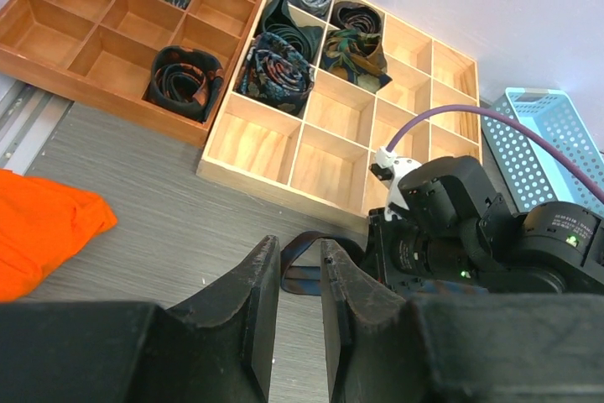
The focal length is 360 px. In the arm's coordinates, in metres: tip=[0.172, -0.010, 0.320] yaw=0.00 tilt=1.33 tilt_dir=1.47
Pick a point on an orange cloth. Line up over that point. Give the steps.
Orange cloth: at (16, 227)
Where the gripper would land: (196, 327)
Offset right in the picture ≈ -0.180 m
Offset up in the picture ≈ 0.075 m
Picture right, in the arm's axes = (cos(yaw), sin(yaw)) = (cos(0.00), sin(0.00)) = (1.000, 0.000)
Picture up, in the arm's axes = (-sin(yaw), cos(yaw)) = (0.000, 1.000)
Move = offset right * picture right + offset up * picture up = -0.180 * (1.000, 0.000) + 0.075 * (0.000, 1.000) = (-0.180, 0.075) m
Target = tip + move = (0.172, -0.010) + (-0.180, 0.075) = (-0.008, 0.065) m
Distance to move = sqrt((-0.180)^2 + 0.075^2) = 0.195 m
Lined up to begin with (within 0.02 m)? 0.195 >= 0.02, so no
